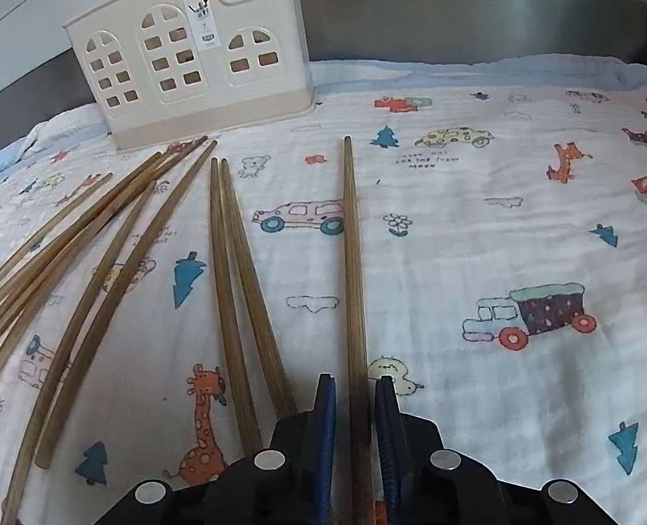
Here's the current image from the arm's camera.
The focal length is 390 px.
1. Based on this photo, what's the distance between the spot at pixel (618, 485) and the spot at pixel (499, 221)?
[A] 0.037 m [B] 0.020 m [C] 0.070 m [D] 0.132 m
D
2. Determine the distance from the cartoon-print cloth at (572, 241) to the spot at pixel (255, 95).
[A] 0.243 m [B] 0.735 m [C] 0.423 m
A
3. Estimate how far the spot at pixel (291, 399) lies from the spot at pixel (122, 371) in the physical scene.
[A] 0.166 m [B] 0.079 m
B
